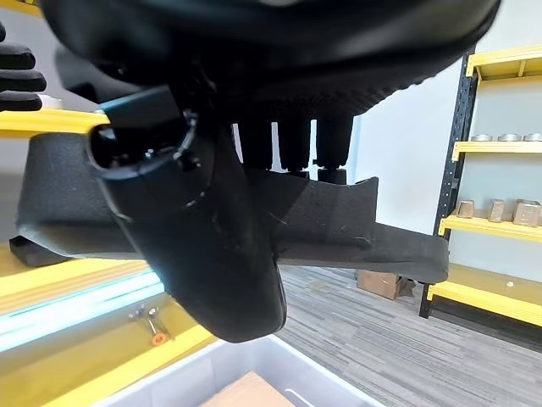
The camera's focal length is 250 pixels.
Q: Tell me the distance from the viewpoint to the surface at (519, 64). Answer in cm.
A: It's roughly 110.9 centimeters from the lens.
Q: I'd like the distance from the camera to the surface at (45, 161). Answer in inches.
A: Maybe 2.8 inches.
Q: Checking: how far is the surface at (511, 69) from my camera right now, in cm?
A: The depth is 118.1 centimeters.
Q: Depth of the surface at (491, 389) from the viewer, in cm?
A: I'd estimate 104.3 centimeters.
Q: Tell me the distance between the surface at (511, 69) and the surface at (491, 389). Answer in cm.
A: About 142.7 centimeters.
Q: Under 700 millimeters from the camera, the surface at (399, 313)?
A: no
